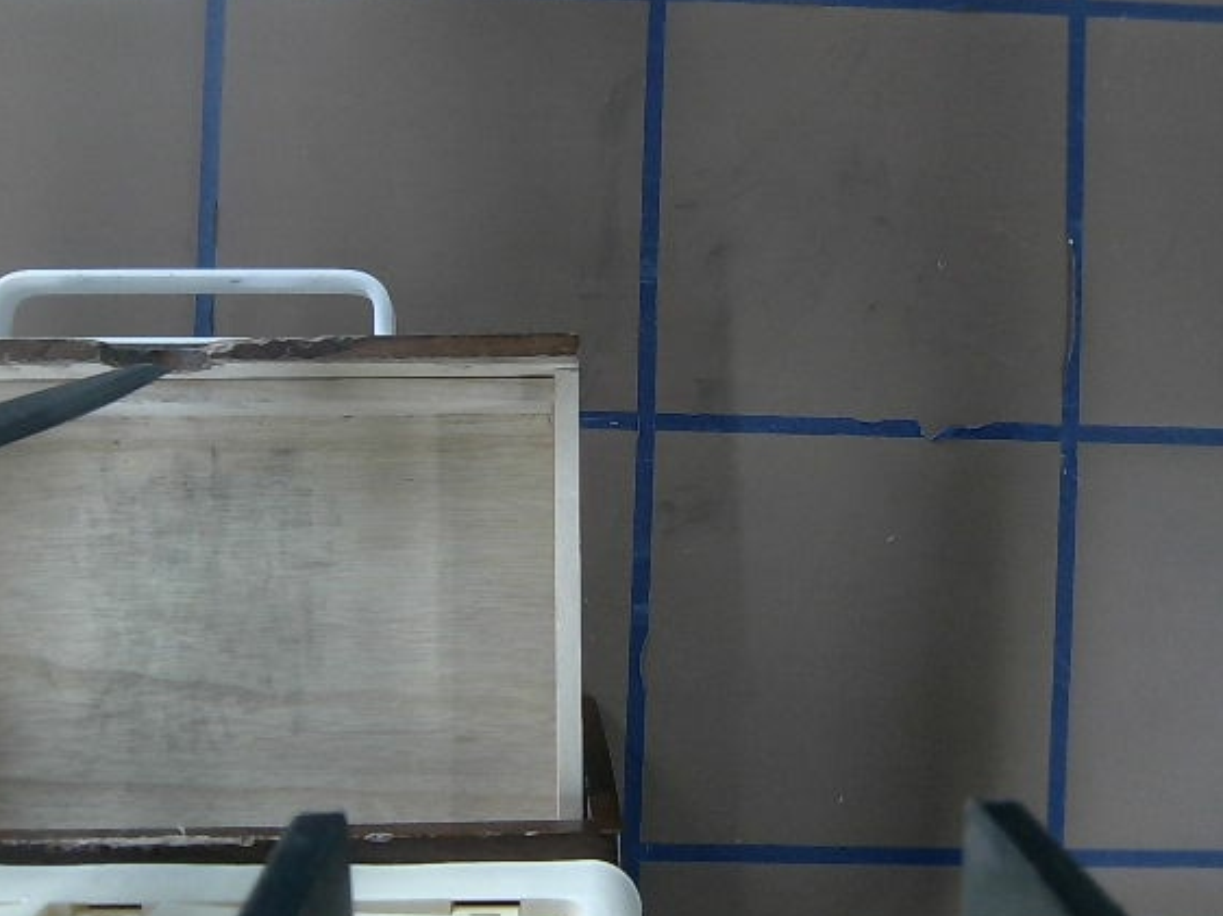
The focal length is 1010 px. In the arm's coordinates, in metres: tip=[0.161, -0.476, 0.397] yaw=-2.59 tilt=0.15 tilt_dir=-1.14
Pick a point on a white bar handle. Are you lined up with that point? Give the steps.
White bar handle: at (27, 283)
Where the gripper would land: (587, 598)
Gap right in the image ~ -0.232 m
Gap up in the image ~ 0.145 m
Image right, in the arm's axes = (cos(yaw), sin(yaw)) = (cos(-2.59), sin(-2.59)) = (-0.852, -0.524)
Image up, in the arm's axes = (-sin(yaw), cos(yaw)) = (0.524, -0.852)
Move = gap right * image right + gap up * image up = -0.232 * (-0.852, -0.524) + 0.145 * (0.524, -0.852) = (0.274, -0.002) m
Target = tip + move = (0.161, -0.476) + (0.274, -0.002) = (0.435, -0.478) m
Distance to move = sqrt(0.274**2 + (-0.002)**2) = 0.274 m
Lined up (within 0.02 m)? 0.274 >= 0.02, so no
